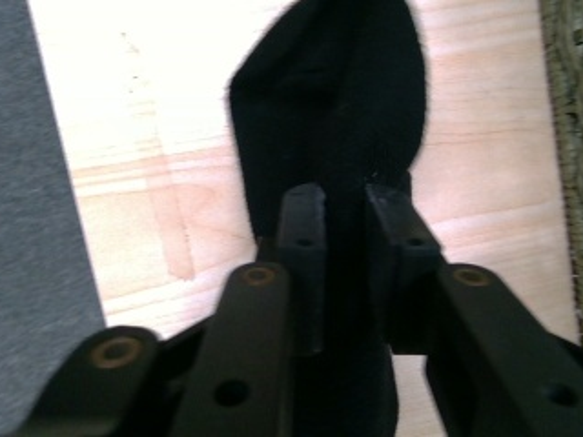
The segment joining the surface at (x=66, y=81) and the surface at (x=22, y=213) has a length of 29.7 inches.
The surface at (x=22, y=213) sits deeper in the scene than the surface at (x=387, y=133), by 25.4 inches.
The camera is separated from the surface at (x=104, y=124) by 5.5 inches.
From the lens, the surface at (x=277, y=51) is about 4.9 inches away.
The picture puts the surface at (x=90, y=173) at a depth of 5.6 inches.
